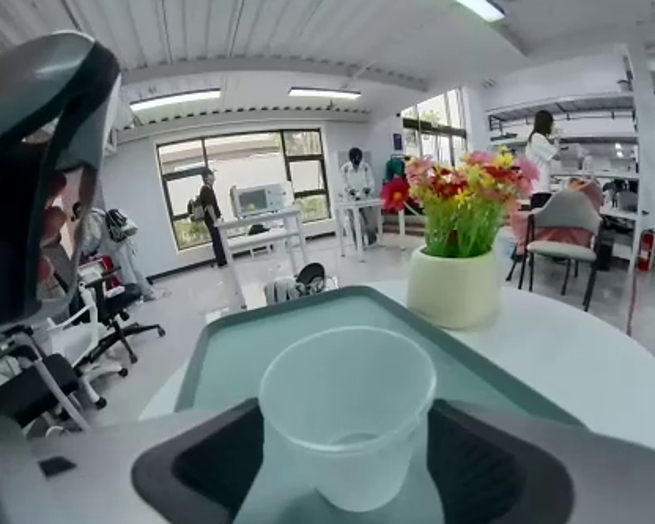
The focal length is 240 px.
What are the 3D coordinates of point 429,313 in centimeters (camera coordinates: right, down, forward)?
(11.2, 5.6, 24.3)

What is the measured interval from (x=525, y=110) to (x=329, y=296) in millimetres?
3900

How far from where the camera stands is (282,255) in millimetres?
4247

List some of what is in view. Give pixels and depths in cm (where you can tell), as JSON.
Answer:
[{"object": "clear plastic cup", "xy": [345, 411]}, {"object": "flower pot", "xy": [455, 279], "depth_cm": 22.6}, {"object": "teal tray", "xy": [221, 357], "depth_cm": 25.7}]

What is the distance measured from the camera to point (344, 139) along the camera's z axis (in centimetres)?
545.2

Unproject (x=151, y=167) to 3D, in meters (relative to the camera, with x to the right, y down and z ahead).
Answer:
(-3.488, -1.939, 4.052)

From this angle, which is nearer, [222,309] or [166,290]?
[222,309]

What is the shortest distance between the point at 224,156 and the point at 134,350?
429.8 cm

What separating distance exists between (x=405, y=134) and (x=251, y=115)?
384.1 centimetres

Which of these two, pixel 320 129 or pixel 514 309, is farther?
pixel 320 129

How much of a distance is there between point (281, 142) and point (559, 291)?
557.3cm

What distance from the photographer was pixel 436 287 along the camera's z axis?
236 mm

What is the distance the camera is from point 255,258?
14.328ft

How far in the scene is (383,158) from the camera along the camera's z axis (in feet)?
19.347

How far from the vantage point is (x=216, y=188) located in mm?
4761

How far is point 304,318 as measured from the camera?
0.317m

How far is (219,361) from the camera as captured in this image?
0.251 meters

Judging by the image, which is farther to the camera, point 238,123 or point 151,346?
point 238,123
